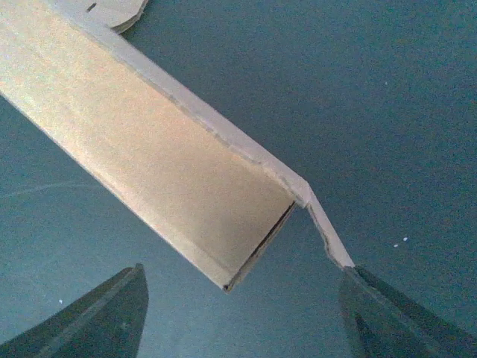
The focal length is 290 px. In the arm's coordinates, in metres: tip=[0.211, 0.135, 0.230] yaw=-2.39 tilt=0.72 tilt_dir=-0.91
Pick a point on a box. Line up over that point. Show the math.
Box: at (186, 171)
Spot straight below the gripper: (236, 274)
Offset right in the image: about -0.025 m
Offset up in the image: about 0.048 m
Image right, in the arm's axes = (cos(yaw), sin(yaw)) = (cos(-2.39), sin(-2.39)) = (-0.731, -0.683)
Image up, in the arm's axes = (-sin(yaw), cos(yaw)) = (0.683, -0.731)
Move = offset right * image right + offset up * image up = -0.025 * (-0.731, -0.683) + 0.048 * (0.683, -0.731) = (0.051, -0.018) m
New position = tip + move = (0.211, 0.135) + (0.051, -0.018) = (0.262, 0.117) m
Length of the move = sqrt(0.051^2 + (-0.018)^2) = 0.054 m
Lined up before the move (within 0.02 m)? 0.054 >= 0.02, so no
